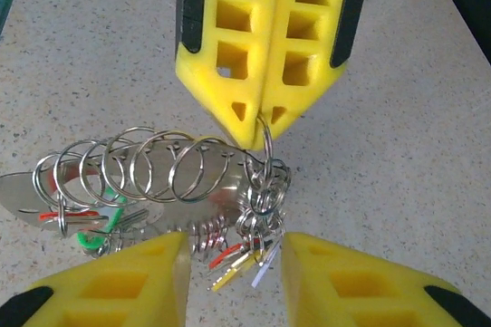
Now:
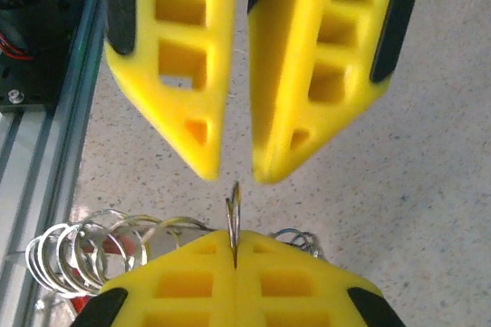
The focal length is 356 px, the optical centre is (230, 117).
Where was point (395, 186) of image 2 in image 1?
[293, 157]
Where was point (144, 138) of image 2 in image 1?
[61, 72]
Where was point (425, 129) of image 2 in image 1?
[326, 113]
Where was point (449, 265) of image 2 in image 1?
[324, 227]
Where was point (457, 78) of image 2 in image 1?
[359, 76]
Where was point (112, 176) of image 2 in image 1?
[20, 105]
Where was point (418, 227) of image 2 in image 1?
[306, 194]
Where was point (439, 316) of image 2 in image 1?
hidden
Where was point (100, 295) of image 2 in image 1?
on the gripper
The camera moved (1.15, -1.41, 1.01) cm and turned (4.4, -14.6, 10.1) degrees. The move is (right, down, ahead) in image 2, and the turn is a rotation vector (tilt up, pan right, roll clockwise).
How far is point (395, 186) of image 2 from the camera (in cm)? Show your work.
Match in image 1: (293, 157)
Lens distortion: small
Corrected for the turn = (293, 157) rotated by (-4.4, 14.6, -10.1) degrees = (404, 168)
Parallax in y = 168 - 186 = -18 px
Pixels from centre = 168 - 117 = 51 px
Depth = (focal length · move down - pixels from centre · move ahead) / parallax = (356 · (-1.41) - 51 · 1.01) / (-18) = (-501.96 - 51.51) / (-18) = -553.47 / (-18) = 30.7 cm
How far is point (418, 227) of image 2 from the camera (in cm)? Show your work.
Match in image 1: (306, 194)
Lens distortion: small
Corrected for the turn = (306, 194) rotated by (-4.4, 14.6, -10.1) degrees = (428, 207)
Parallax in y = 207 - 227 = -20 px
Pixels from centre = 207 - 117 = 90 px
Depth = (focal length · move down - pixels from centre · move ahead) / parallax = (356 · (-1.41) - 90 · 1.01) / (-20) = (-501.96 - 90.9) / (-20) = -592.86 / (-20) = 29.6 cm
